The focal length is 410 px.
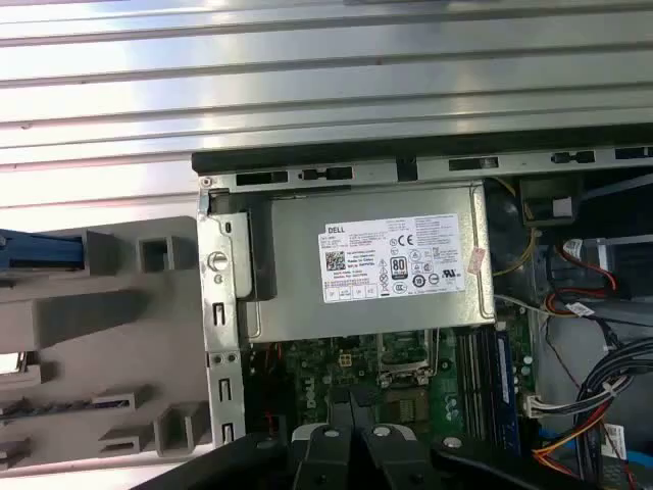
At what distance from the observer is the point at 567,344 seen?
14.72 inches

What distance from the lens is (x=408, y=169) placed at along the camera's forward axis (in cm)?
21.3

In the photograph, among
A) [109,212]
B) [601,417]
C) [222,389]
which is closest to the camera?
[222,389]

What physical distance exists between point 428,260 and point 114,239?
0.287m

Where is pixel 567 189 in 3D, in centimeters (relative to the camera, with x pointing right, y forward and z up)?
(13.6, 22.5, 3.5)

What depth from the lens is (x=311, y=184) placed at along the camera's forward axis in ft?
0.695

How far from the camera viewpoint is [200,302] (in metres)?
0.368

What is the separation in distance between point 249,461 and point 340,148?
15.4 cm

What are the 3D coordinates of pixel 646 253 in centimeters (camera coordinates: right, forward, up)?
(21.1, 26.2, -0.2)

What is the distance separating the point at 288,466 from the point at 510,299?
0.304 m

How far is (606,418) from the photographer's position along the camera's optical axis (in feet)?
1.256

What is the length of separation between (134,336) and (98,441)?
90 millimetres

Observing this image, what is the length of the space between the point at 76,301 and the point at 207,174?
0.144m

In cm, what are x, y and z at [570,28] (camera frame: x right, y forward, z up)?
(24.1, 39.2, 21.9)

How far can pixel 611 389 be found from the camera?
307mm

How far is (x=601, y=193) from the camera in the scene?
285 mm

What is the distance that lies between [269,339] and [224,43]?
0.303 metres

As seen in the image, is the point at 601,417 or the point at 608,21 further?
the point at 608,21

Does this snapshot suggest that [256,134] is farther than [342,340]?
Yes

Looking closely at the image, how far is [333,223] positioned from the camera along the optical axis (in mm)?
220

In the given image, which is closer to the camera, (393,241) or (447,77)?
(393,241)

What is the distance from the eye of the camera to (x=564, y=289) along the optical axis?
1.026 ft

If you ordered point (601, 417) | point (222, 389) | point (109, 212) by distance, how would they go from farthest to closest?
point (109, 212), point (601, 417), point (222, 389)
